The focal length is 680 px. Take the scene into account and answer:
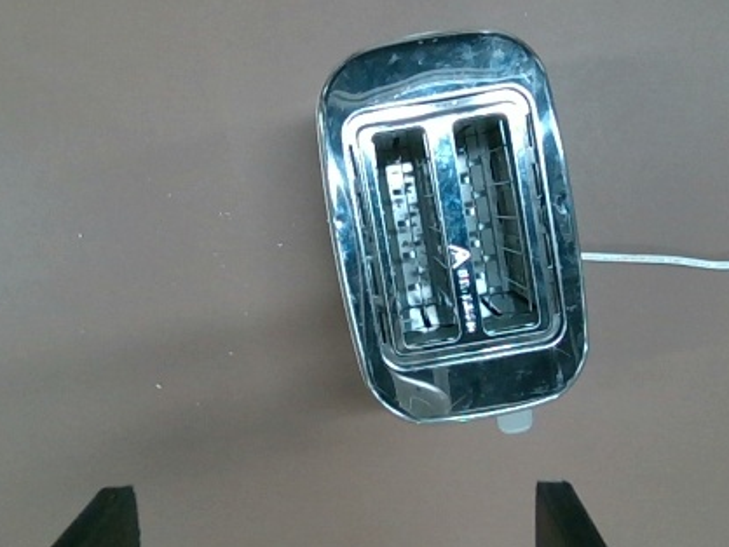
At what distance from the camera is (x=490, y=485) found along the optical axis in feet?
2.060

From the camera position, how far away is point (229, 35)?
0.594 metres

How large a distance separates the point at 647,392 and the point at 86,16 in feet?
2.001

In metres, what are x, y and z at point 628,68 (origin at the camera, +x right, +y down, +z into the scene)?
(0.235, -0.182, 0.585)

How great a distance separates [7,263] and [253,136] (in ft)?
0.828

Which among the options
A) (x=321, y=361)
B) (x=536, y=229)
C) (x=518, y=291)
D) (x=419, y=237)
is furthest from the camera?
(x=321, y=361)

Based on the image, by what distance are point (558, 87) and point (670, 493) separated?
15.28 inches

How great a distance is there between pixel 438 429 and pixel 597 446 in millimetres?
148

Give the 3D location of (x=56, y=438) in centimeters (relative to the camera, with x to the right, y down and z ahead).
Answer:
(-28.4, 15.2, 63.3)

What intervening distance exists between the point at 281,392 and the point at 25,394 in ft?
0.774

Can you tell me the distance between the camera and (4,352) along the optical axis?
625 mm

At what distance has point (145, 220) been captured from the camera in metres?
0.612

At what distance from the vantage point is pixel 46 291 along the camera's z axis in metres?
0.620

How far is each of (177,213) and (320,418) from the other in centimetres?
22.8

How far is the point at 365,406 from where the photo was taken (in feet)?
2.046

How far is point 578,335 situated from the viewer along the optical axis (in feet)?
1.413

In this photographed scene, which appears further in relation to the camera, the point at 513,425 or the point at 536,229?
the point at 513,425

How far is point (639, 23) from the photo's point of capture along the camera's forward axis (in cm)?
58.0

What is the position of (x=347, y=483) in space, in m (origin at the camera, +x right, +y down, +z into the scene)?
(-0.015, 0.194, 0.632)

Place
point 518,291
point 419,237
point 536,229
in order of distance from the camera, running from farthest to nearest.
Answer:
point 419,237 → point 518,291 → point 536,229

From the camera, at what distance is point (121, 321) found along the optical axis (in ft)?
2.038

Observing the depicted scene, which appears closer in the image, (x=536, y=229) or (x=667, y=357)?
(x=536, y=229)
